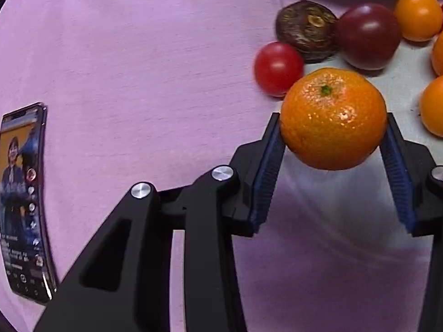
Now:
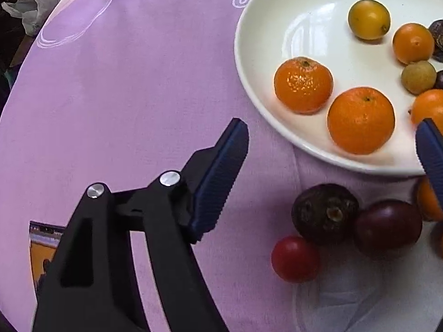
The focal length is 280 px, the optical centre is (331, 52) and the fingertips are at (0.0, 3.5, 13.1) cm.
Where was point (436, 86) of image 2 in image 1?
out of view
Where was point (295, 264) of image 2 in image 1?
[280, 66]
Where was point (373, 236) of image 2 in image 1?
[355, 40]
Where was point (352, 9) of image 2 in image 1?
out of view
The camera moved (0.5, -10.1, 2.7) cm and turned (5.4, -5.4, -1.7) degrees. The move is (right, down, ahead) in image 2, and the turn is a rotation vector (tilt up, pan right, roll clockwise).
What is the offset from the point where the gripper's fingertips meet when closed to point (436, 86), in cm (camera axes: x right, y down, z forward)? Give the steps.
Match in image 1: out of view, so can't triangulate
Estimated depth ≈ 21.0 cm
Right of the camera ≈ 8.3 cm
Down from the camera ≈ 2.7 cm
From the fingertips = (right, down, depth) - fingertips = (8.3, 2.7, 21.0) - (0.0, 3.5, 13.1) = (8.3, -0.8, 7.9) cm
Between the fingers? no
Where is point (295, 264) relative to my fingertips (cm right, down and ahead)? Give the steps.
Match in image 1: (280, 66)
Lens distortion: too large to triangulate
Estimated depth ≈ 12.3 cm
Right of the camera ≈ -2.0 cm
Down from the camera ≈ 11.9 cm
From the fingertips = (right, down, depth) - fingertips = (-2.0, 11.9, 12.3) - (0.0, 3.5, 13.1) = (-2.0, 8.4, -0.8) cm
Between the fingers? no
